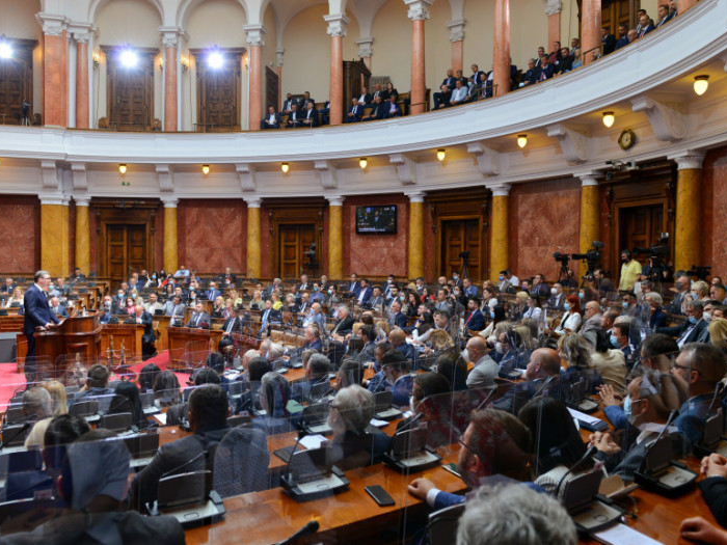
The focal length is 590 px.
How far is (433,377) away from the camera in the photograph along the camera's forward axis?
4122mm

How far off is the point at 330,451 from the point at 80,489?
4.17ft

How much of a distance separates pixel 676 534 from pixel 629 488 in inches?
13.8

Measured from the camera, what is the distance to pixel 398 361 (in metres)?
5.17

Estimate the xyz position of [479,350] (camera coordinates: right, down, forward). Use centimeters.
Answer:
(105, 71, 537)

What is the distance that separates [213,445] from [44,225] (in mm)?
15819

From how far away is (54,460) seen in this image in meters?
2.60

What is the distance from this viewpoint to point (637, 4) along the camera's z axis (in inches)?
498

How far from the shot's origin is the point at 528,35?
1574 centimetres

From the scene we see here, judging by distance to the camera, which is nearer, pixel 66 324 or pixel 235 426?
pixel 235 426

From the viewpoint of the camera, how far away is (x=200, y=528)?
103 inches

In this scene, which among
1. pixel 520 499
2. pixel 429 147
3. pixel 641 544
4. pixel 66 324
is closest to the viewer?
pixel 520 499

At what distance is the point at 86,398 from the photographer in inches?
189

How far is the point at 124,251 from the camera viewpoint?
57.9ft

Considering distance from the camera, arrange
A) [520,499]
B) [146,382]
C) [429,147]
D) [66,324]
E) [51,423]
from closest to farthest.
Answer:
[520,499], [51,423], [146,382], [66,324], [429,147]

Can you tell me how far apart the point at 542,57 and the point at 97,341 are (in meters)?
10.2

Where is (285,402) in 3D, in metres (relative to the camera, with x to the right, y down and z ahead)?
(-0.65, 1.08, 4.84)

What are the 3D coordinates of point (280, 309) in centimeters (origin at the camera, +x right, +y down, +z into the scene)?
(-158, 71, 1111)

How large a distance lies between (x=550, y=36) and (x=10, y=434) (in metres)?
14.8

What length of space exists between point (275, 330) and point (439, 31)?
12.3m

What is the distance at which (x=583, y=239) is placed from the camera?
1200cm

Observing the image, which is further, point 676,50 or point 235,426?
point 676,50

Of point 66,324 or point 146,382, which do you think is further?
point 66,324
